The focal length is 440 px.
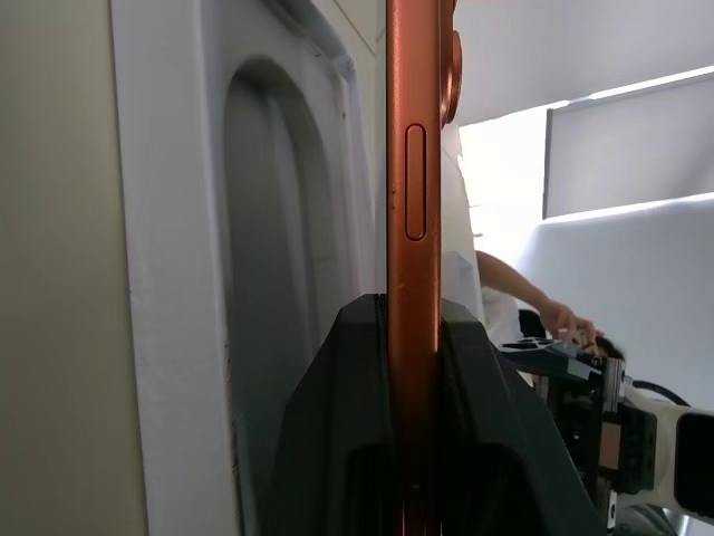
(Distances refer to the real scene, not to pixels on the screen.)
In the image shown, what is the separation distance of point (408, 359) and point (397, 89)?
4.4 cm

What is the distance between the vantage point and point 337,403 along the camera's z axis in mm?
61

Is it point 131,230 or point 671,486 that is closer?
point 131,230

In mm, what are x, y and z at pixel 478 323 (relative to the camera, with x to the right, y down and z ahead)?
(21, 9, 76)

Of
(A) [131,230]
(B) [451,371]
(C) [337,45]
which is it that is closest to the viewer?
(B) [451,371]

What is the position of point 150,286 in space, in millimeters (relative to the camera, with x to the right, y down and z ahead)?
(-40, 3, 85)

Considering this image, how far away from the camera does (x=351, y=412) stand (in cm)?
5.9

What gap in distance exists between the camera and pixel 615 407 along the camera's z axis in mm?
204

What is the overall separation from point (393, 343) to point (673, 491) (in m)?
0.203

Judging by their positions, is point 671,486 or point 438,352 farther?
point 671,486

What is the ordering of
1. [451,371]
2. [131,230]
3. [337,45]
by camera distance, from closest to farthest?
[451,371], [131,230], [337,45]

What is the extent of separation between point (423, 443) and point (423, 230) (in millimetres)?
34

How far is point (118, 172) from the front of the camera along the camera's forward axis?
0.281 ft

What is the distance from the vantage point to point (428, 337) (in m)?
0.069

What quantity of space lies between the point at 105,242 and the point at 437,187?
0.203 ft

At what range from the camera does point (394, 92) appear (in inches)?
2.84

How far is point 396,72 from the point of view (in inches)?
2.86

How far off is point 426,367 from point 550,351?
156mm

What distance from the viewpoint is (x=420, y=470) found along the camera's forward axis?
0.227 feet

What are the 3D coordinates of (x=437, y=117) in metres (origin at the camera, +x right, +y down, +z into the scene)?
(0.013, -0.024, 0.071)

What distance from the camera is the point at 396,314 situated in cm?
6.9

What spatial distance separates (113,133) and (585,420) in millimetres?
223
